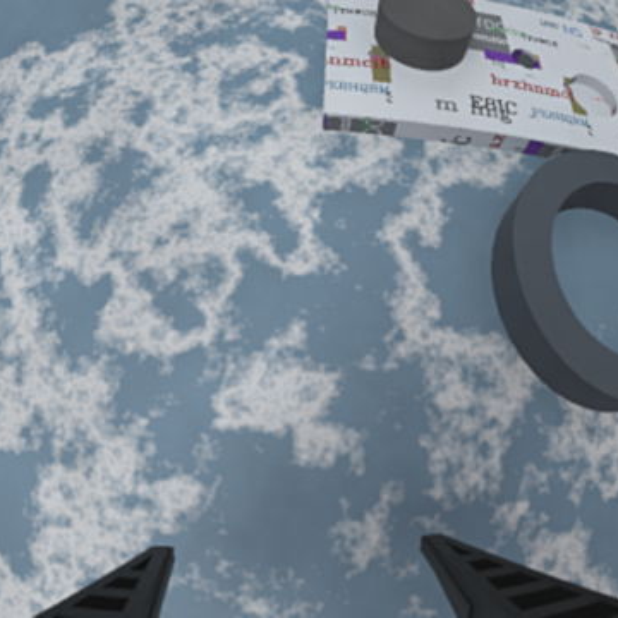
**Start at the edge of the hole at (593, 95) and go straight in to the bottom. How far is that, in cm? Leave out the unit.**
0.8

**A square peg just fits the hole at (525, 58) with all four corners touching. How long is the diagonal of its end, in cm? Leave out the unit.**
1.5

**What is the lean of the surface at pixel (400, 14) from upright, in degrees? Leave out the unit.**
89

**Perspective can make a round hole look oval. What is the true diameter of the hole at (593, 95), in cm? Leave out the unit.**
2.9

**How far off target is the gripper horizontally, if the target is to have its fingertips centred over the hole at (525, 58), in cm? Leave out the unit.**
23.8

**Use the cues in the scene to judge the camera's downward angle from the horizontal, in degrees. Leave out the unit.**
72

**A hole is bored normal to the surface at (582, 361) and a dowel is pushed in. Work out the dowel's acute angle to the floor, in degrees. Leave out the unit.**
90

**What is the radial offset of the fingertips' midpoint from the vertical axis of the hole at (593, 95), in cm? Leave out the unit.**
24.2

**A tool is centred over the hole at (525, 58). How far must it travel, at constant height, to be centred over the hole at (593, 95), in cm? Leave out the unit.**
4.0

